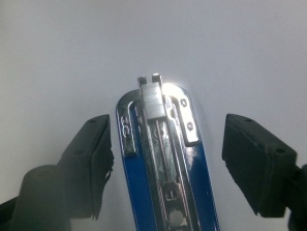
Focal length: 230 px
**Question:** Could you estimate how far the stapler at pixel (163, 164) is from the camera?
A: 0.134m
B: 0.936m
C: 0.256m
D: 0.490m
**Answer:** A

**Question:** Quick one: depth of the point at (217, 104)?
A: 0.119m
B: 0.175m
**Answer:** B

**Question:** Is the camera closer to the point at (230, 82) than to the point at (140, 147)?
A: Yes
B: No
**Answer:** B

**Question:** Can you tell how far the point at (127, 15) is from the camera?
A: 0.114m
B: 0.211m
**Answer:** B

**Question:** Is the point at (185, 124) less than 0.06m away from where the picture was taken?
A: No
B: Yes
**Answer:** A

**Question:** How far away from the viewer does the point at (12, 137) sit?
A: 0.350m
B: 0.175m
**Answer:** B

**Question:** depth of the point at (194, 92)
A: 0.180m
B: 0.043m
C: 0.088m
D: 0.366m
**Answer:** A

